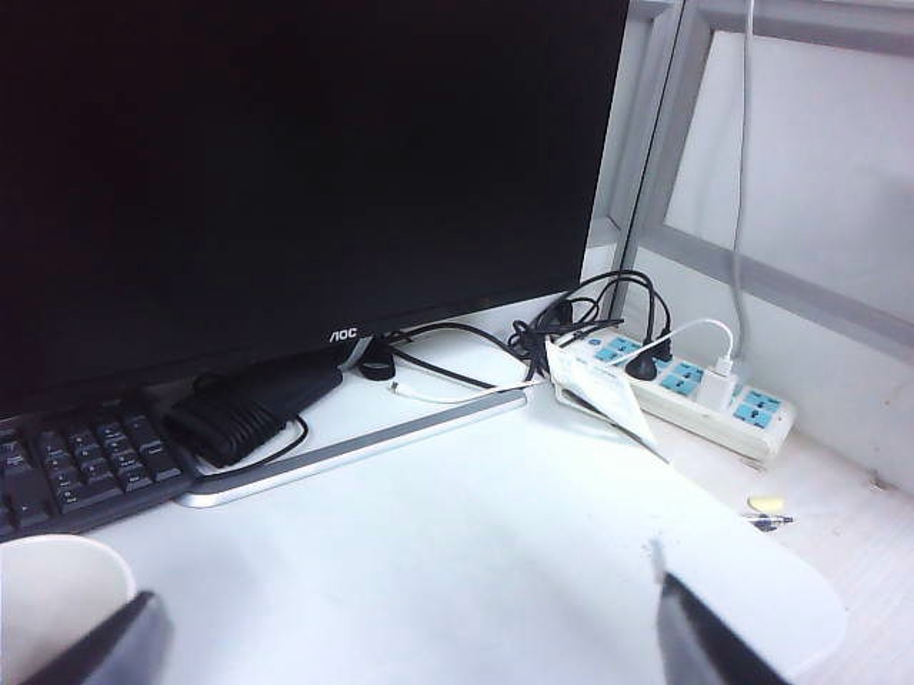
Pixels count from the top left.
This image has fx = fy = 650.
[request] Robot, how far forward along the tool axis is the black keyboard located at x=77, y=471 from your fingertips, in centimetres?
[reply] Close to 28.4 cm.
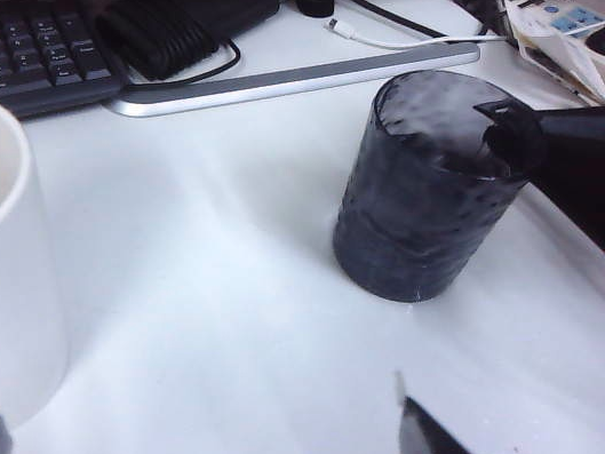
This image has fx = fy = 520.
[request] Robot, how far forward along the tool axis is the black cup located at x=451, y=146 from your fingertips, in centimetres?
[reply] Close to 18.6 cm.
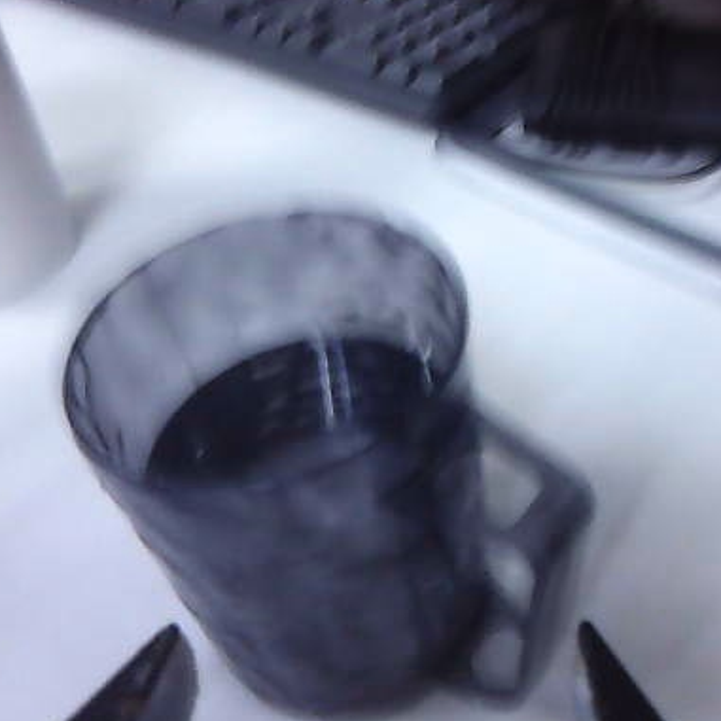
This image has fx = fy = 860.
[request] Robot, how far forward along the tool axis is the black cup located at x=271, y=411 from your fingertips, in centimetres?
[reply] Close to 9.8 cm.
